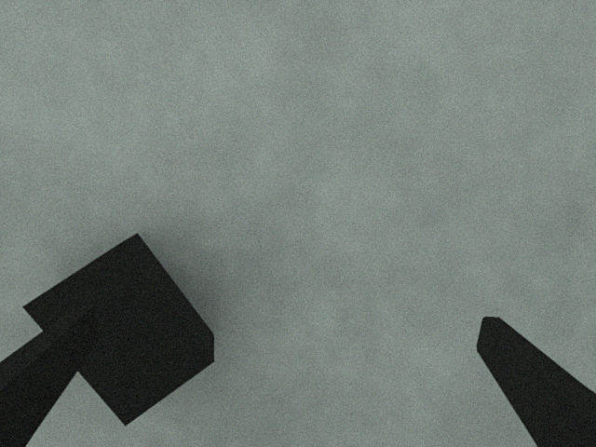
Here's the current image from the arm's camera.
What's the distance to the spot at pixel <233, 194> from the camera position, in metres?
About 0.144 metres from the camera.
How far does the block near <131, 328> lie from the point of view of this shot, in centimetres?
11.7 centimetres or so.
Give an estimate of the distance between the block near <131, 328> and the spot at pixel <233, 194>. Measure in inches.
I'd say 2.2 inches.
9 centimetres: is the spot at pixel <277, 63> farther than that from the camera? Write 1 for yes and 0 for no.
1
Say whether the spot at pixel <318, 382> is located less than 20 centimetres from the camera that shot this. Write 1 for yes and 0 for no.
1
